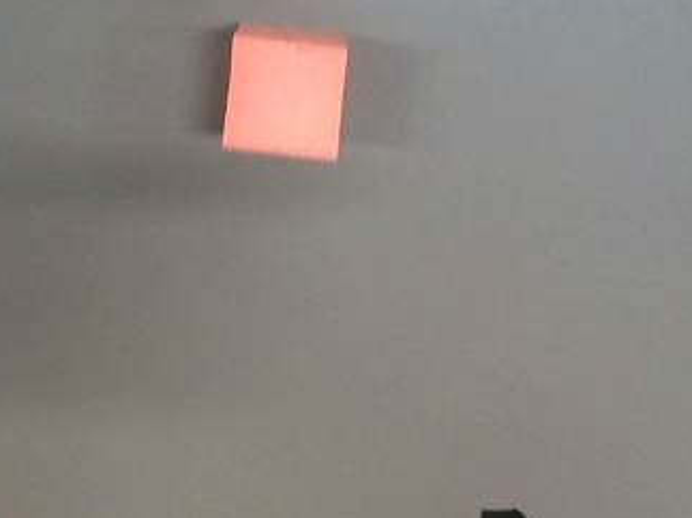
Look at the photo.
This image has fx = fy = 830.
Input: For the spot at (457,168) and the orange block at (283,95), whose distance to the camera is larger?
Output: spot at (457,168)
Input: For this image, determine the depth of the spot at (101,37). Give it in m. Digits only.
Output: 0.468
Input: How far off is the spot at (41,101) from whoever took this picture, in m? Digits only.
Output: 0.481
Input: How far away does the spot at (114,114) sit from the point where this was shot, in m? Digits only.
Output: 0.486
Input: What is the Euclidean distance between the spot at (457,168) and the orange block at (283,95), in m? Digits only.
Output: 0.127
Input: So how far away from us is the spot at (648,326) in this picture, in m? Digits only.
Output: 0.554
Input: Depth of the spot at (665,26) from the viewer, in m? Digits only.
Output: 0.479
